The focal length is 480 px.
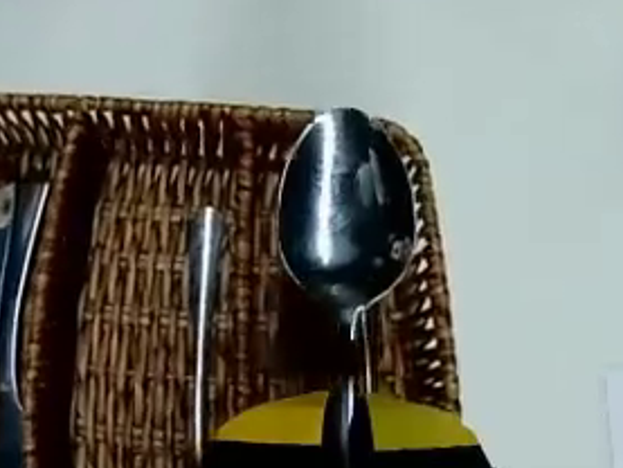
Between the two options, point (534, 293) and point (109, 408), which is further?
point (534, 293)

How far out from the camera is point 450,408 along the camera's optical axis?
0.571ft

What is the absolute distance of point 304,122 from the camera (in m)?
0.215

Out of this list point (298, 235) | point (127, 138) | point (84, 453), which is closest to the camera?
point (298, 235)

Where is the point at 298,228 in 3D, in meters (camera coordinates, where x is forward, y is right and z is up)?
(0.140, -0.004, 0.002)

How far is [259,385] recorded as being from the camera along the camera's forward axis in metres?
0.208

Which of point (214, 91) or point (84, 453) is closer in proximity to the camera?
point (84, 453)

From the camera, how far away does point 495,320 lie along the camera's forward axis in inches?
9.61

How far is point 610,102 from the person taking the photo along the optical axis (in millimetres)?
341

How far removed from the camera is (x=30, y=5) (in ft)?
0.914

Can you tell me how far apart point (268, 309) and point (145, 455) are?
9.1 cm

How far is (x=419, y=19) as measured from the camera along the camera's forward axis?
0.333m

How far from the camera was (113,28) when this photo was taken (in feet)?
0.921

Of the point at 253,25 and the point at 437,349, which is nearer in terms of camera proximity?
the point at 437,349

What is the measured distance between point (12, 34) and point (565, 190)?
0.401 m

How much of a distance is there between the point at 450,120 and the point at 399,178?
17.2 cm

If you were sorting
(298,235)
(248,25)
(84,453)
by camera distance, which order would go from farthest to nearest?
(248,25), (84,453), (298,235)

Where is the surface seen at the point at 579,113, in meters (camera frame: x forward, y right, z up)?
(0.325, 0.211, 0.092)

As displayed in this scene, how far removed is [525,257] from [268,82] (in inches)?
7.44

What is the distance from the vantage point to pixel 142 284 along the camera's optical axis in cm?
21.8

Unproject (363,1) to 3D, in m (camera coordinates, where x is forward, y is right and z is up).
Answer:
(0.330, 0.038, 0.176)

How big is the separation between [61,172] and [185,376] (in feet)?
0.347

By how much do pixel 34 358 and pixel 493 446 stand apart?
21.6cm
